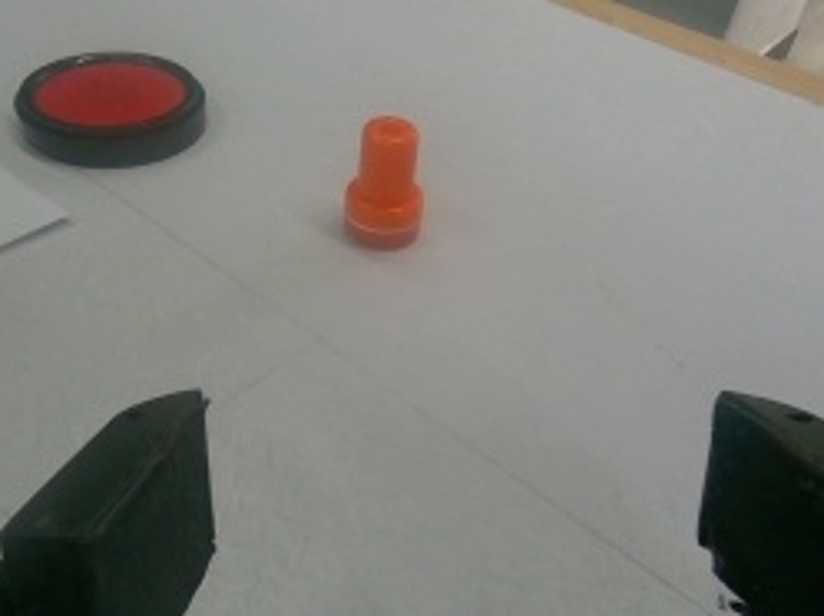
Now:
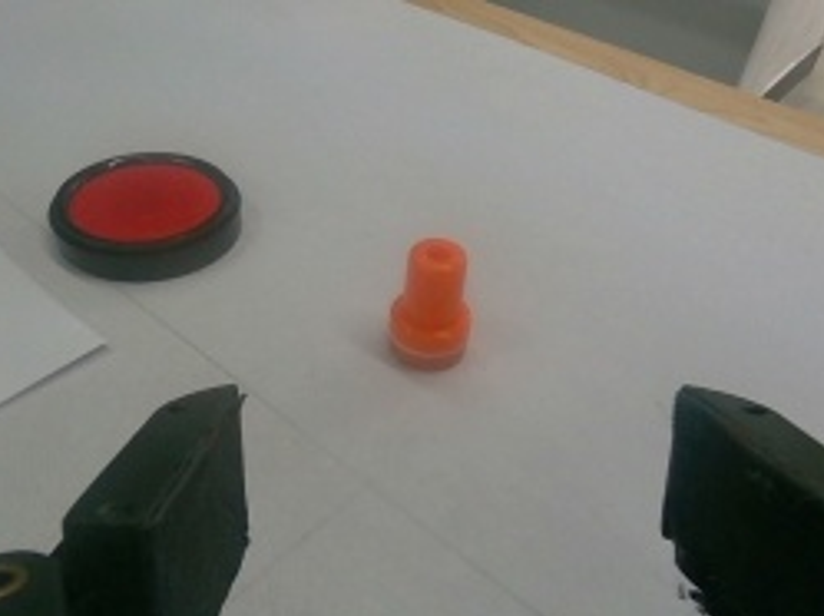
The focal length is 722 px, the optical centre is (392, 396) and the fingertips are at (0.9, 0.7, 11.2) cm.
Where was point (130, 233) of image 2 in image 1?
[95, 120]
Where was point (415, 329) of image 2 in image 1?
[368, 205]
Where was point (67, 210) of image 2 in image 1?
[34, 98]
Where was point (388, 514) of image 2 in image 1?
[338, 366]
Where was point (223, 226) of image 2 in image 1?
[187, 119]
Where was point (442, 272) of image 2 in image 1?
[394, 147]
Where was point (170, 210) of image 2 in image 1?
[135, 102]
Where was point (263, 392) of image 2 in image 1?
[220, 262]
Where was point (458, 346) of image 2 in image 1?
[410, 224]
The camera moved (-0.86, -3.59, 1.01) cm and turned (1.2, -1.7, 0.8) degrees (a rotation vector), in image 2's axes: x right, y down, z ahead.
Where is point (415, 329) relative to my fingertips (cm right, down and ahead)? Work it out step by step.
Same point in image 1: (368, 205)
Lens distortion: small
Corrected for the turn = (368, 205) rotated by (-1.2, 1.7, -0.8) degrees = (387, 221)
Disparity in y = 221 - 329 = -108 px
Pixels from centre = 221 - 396 = -175 px
Depth = (focal length * move down - pixels from centre * move ahead) / disparity = (722 * (-3.59) - (-175) * 1.01) / (-108) = (-2591.98 - (-176.75)) / (-108) = -2415.23 / (-108) = 22.4 cm
Right of the camera = (x - centre x) * depth / focal length = (415 - 392) * 22.4 / 722 = 0.7 cm
Down from the camera = (y - centre y) * depth / focal length = (329 - 396) * 22.4 / 722 = -2.1 cm
Offset = (right, down, depth) - fingertips = (0.7, -2.1, 22.4) - (0.9, 0.7, 11.2) = (-0.2, -2.8, 11.2) cm
Between the fingers? no
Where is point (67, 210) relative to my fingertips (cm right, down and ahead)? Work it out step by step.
Same point in image 1: (34, 98)
Lens distortion: small
Corrected for the turn = (34, 98) rotated by (-1.2, 1.7, -0.8) degrees = (59, 124)
Disparity in y = 124 - 210 = -86 px
Pixels from centre = 124 - 396 = -272 px
Depth = (focal length * move down - pixels from centre * move ahead) / disparity = (722 * (-3.59) - (-272) * 1.01) / (-86) = (-2591.98 - (-274.72)) / (-86) = -2317.26 / (-86) = 26.9 cm
Right of the camera = (x - centre x) * depth / focal length = (67 - 392) * 26.9 / 722 = -12.1 cm
Down from the camera = (y - centre y) * depth / focal length = (210 - 396) * 26.9 / 722 = -6.9 cm
Offset = (right, down, depth) - fingertips = (-12.1, -6.9, 26.9) - (0.9, 0.7, 11.2) = (-13.0, -7.6, 15.7) cm
Between the fingers? no
